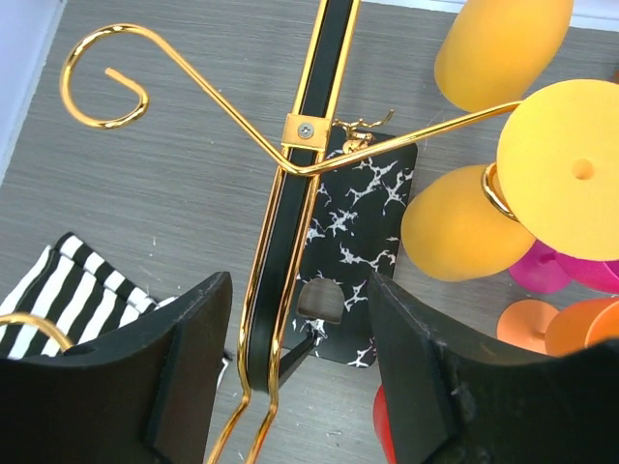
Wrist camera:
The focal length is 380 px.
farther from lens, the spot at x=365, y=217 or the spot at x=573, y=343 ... The spot at x=365, y=217
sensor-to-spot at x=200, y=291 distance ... 12 cm
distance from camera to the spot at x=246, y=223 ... 46 cm
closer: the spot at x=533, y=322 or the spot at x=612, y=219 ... The spot at x=612, y=219
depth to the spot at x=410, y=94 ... 46 cm
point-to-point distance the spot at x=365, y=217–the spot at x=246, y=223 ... 14 cm
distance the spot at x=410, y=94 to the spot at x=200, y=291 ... 43 cm
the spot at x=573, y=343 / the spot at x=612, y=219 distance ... 15 cm
